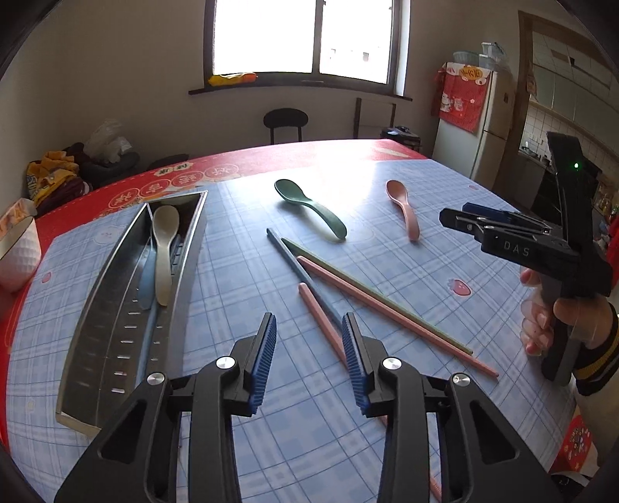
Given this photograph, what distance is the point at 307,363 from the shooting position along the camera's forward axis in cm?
16.0

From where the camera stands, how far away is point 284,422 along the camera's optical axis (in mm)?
125

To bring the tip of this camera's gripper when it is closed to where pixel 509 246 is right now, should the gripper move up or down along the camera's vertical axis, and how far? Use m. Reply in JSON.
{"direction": "up", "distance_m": 0.042}

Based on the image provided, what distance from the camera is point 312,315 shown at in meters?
0.194

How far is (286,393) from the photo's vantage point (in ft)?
0.464

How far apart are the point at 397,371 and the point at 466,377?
27 millimetres

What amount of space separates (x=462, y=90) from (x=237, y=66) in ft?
5.166

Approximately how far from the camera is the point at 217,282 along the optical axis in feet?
0.708

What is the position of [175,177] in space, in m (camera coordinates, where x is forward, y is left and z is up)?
(0.427, 0.278, 0.169)

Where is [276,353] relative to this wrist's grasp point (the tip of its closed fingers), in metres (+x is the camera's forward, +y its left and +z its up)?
(0.035, 0.023, -0.036)

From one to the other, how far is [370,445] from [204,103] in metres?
1.360

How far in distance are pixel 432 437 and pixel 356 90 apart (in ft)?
5.560

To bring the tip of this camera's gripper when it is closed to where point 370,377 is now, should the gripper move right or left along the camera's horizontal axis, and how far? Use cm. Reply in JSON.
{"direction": "right", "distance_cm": 2.2}

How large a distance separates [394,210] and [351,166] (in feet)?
0.623

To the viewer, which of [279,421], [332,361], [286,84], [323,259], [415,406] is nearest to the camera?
[415,406]

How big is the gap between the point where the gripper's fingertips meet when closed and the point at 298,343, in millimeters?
53

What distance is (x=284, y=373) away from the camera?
15.3cm

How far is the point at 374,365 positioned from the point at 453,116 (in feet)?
6.607

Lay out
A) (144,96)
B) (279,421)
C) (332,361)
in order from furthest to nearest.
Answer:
(144,96) → (332,361) → (279,421)

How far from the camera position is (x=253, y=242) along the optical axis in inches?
10.41

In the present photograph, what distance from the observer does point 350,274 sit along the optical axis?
231 millimetres

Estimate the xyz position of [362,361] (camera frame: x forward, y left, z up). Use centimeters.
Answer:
(8.0, -2.0, -3.8)

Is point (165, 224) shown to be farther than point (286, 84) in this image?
No

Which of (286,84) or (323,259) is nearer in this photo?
(323,259)

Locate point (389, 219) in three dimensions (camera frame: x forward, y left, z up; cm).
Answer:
(31.7, -11.5, 5.3)

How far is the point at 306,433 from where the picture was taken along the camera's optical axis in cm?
12.0

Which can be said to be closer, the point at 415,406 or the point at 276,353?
the point at 415,406
